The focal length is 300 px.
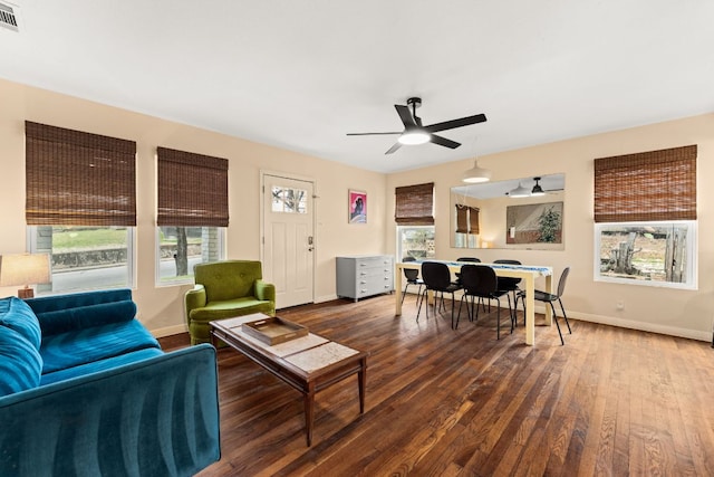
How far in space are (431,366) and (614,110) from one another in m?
3.27

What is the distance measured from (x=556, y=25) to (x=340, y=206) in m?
3.97

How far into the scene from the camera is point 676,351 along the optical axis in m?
3.01

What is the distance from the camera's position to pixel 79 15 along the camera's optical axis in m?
1.88

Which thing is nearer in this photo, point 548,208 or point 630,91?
point 630,91

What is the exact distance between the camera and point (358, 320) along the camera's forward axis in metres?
4.08

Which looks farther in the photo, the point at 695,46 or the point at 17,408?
the point at 695,46

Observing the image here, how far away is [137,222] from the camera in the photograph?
3312 millimetres

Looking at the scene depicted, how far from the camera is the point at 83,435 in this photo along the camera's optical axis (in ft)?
3.43

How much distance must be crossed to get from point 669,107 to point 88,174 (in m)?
5.93

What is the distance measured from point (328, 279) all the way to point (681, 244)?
466 cm

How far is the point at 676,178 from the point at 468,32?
3.29 m

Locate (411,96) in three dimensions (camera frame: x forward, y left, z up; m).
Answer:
(2.89, -0.51, 1.35)

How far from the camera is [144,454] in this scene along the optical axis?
3.86 ft

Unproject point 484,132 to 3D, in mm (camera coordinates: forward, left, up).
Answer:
(3891, -1635, 1357)

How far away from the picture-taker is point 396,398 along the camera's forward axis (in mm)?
2168

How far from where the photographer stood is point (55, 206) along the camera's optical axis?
282 centimetres

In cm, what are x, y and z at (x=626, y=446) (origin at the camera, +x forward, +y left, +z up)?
(169, -150, -115)

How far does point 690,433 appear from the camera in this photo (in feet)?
5.86

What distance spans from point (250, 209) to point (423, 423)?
135 inches

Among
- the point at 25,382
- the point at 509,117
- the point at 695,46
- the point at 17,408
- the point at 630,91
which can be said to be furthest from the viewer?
the point at 509,117

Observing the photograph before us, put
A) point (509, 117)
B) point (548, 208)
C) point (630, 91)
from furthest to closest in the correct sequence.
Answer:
point (548, 208) → point (509, 117) → point (630, 91)
